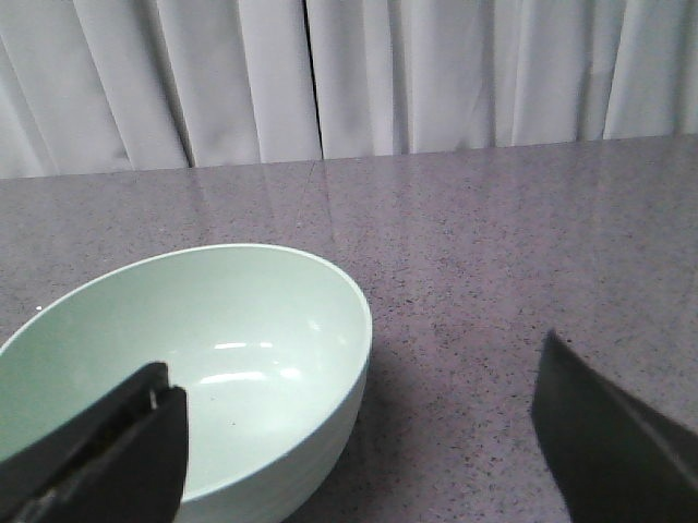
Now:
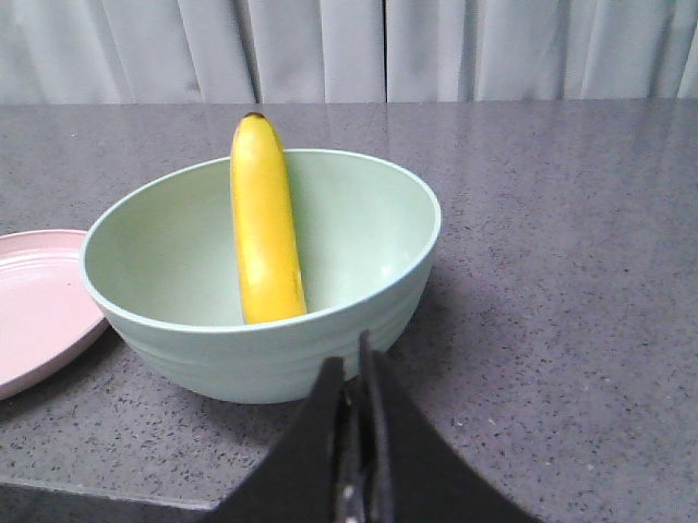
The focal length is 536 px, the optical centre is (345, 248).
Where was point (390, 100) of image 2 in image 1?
[327, 157]
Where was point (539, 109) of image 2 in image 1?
[473, 159]
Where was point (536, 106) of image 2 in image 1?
[469, 156]
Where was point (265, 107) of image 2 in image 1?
[198, 171]
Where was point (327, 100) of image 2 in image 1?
[263, 160]
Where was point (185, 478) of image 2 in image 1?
out of view
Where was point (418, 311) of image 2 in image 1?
[362, 408]
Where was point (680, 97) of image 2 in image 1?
[606, 139]
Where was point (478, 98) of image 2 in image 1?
[413, 151]
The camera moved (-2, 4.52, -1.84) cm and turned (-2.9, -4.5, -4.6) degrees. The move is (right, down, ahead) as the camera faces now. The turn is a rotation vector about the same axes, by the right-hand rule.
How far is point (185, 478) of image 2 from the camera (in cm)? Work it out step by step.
Match in image 1: out of view, so can't triangulate
Depth by eye ≈ 27.6 cm
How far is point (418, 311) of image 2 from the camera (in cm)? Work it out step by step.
Match in image 1: (362, 408)
Lens distortion: small
Corrected for the turn = (362, 408) rotated by (2.9, 4.5, 4.6) degrees = (392, 382)
Parallax in y = 382 − 311 = 71 px
Pixels from centre = 382 − 248 = 134 px
Depth = (focal length × move down − pixels from centre × move ahead) ÷ parallax = (536 × 4.52 − 134 × (-1.84)) ÷ 71 = (2422.72 − (-246.56)) ÷ 71 = 2669.28 ÷ 71 = 37.6 cm
